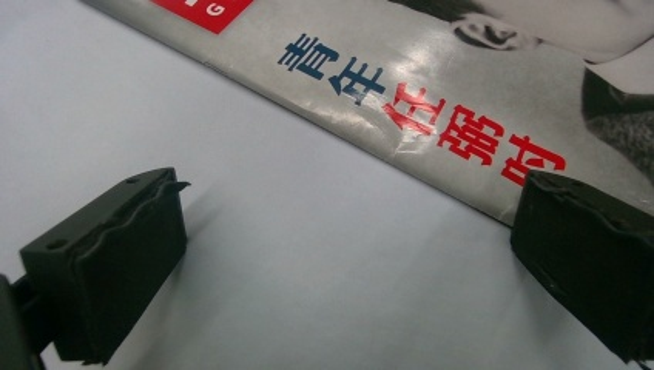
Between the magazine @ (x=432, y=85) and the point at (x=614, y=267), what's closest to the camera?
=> the point at (x=614, y=267)
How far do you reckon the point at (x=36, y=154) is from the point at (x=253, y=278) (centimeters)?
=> ~8.1 centimetres
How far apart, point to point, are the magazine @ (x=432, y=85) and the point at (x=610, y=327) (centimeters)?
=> ~8.1 centimetres
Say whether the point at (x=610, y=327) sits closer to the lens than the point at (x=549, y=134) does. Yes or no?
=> yes
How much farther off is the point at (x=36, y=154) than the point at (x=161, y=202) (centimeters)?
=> ~3.1 centimetres
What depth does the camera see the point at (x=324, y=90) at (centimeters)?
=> ~11.2 centimetres
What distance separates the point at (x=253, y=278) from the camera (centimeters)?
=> ~9.1 centimetres
